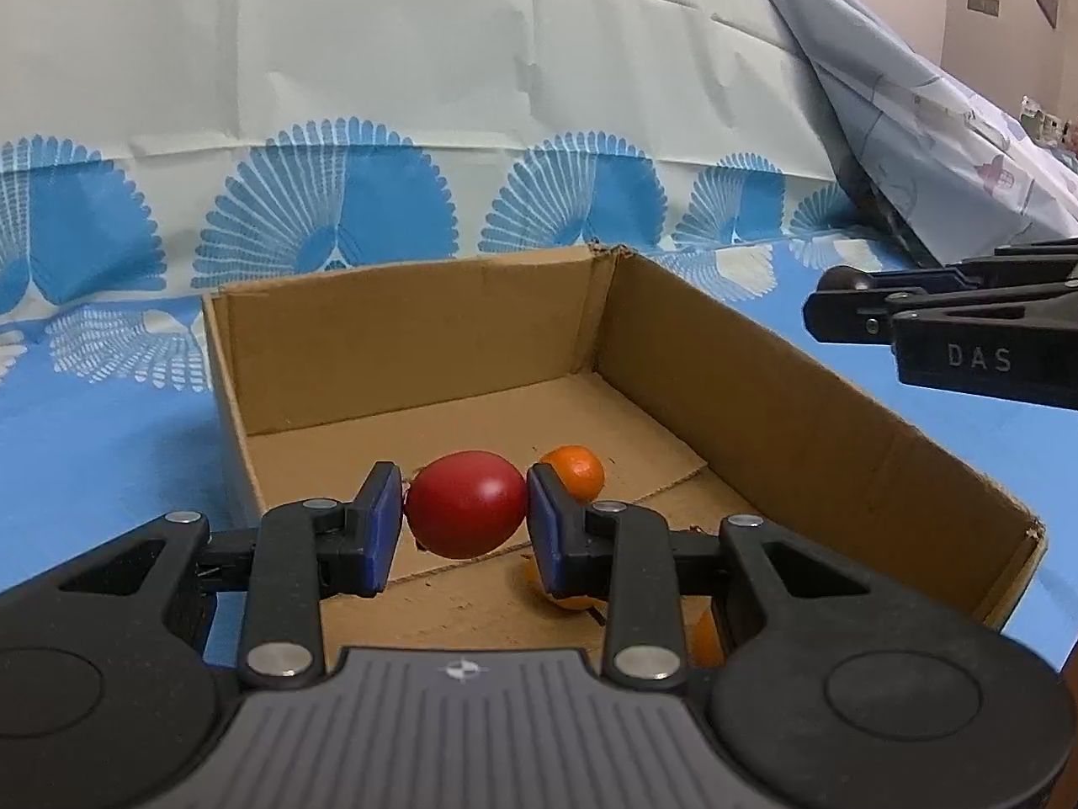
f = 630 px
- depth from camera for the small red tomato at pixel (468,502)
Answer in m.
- 0.143 metres
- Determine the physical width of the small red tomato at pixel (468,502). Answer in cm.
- 3.0 centimetres
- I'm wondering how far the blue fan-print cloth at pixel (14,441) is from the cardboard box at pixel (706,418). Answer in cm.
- 48.1 centimetres
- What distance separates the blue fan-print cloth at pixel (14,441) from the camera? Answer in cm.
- 36.2 centimetres
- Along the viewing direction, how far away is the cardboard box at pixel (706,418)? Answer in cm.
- 38.1 centimetres
